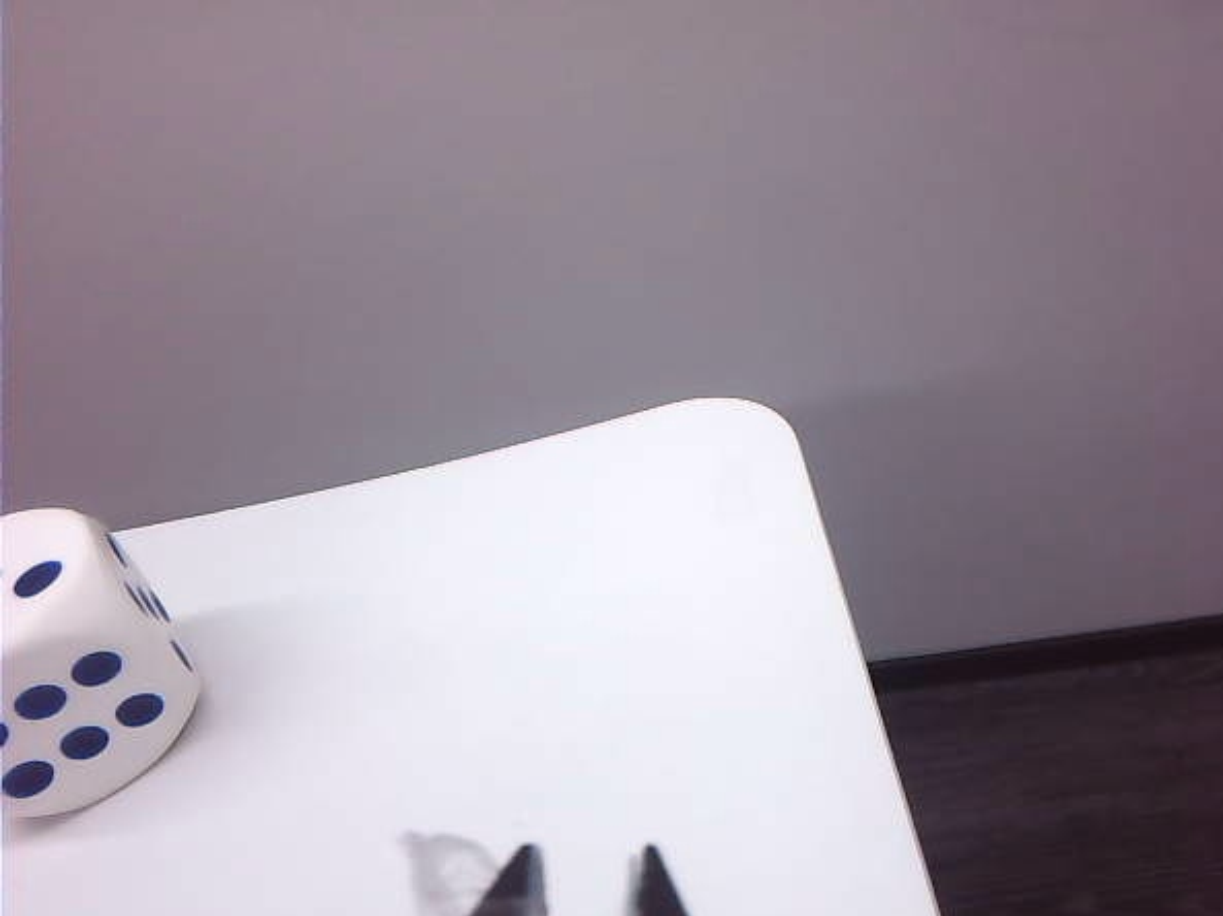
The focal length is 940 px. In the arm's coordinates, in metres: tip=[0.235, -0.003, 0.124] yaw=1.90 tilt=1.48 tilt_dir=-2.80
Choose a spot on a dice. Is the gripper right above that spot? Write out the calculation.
Dice: at (73, 663)
Going straight down, the gripper lands: below the image
Error right in the image: about -0.222 m
Error up in the image: about 0.164 m
Image right, in the arm's axes = (cos(yaw), sin(yaw)) = (cos(1.90), sin(1.90)) = (-0.323, 0.946)
Image up, in the arm's axes = (-sin(yaw), cos(yaw)) = (-0.946, -0.323)
Move = error right * image right + error up * image up = -0.222 * (-0.323, 0.946) + 0.164 * (-0.946, -0.323) = (-0.083, -0.263) m
Target = tip + move = (0.235, -0.003) + (-0.083, -0.263) = (0.152, -0.266) m
Distance to move = sqrt((-0.083)^2 + (-0.263)^2) = 0.276 m
Lined up (within 0.02 m)? 0.276 >= 0.02, so no
